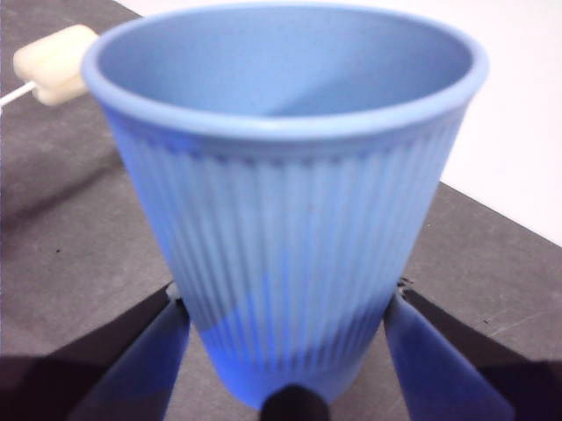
At which pixel can you see the cup, and how far away, in meters?
Answer:
column 289, row 219, 0.061 meters
In this picture, how far from the camera is the spot at column 96, row 79 (meters)?
Answer:
~0.061 meters
